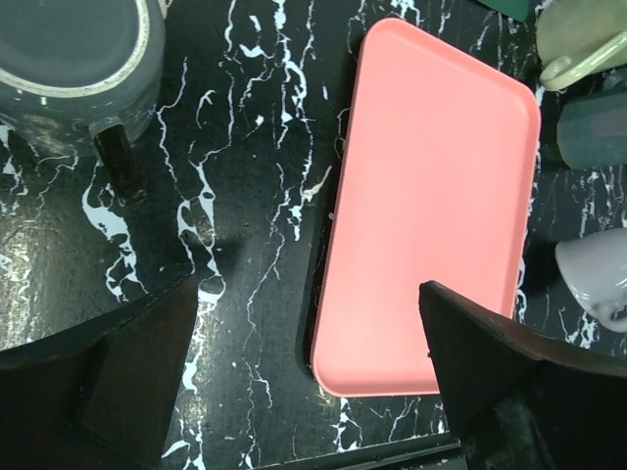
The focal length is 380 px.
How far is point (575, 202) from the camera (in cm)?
44.8
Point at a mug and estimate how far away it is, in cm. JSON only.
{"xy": [582, 33], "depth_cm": 36.5}
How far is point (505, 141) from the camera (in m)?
0.38
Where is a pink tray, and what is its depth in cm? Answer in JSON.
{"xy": [445, 127], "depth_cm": 34.8}
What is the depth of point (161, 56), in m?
0.17
